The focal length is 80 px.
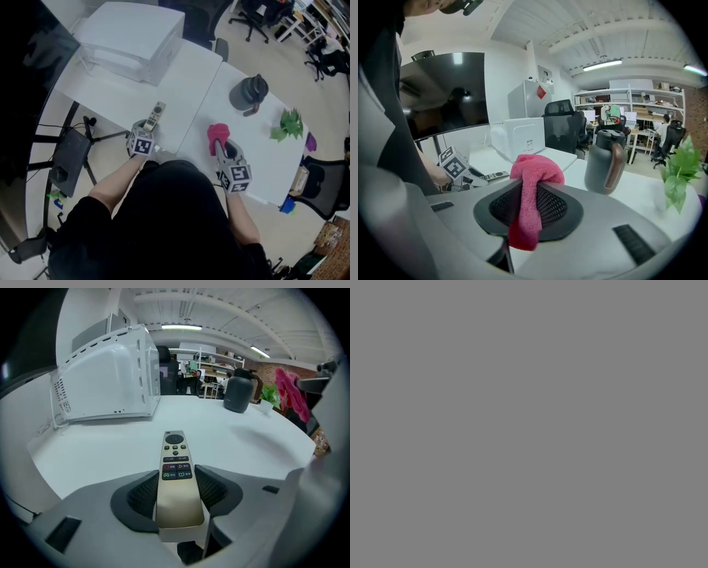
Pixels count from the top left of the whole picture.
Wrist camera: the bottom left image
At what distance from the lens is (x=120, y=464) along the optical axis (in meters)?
0.125

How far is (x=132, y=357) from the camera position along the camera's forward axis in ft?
0.473

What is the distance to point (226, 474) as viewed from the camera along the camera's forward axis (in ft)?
0.204

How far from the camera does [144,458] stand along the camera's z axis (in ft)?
0.456

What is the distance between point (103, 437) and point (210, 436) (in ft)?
0.921

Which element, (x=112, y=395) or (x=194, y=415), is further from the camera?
(x=194, y=415)

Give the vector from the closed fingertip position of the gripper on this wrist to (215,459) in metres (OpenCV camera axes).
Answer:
(0.064, 0.008, 0.030)

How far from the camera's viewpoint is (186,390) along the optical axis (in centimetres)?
169.3

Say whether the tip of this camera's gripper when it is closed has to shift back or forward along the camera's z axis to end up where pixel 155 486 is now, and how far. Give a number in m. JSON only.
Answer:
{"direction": "back", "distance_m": 0.031}

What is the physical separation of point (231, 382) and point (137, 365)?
402mm

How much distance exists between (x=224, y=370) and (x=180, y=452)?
13.391ft

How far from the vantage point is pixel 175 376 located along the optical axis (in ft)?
2.468

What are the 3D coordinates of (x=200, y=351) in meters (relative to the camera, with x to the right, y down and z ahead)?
(0.802, -2.567, 2.183)

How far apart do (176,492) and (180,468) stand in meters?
0.029

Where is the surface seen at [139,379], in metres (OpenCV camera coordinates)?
(-0.091, -0.114, 0.177)

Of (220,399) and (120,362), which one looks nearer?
(120,362)

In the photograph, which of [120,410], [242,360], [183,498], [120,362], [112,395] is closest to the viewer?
[183,498]

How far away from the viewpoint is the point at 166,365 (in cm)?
70.0

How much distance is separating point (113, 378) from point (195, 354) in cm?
372.5

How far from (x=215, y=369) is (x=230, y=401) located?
3421 mm

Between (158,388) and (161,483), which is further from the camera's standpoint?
(158,388)

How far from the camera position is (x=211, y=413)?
322 millimetres

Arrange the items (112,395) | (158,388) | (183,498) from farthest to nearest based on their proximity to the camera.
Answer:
(158,388)
(112,395)
(183,498)

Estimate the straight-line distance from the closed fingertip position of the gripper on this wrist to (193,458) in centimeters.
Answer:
4.0

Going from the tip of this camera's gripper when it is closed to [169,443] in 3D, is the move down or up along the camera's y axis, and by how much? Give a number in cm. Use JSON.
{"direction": "up", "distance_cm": 2.8}

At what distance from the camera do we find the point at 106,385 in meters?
0.166

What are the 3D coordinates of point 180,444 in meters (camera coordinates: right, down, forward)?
(0.006, 0.026, 0.121)
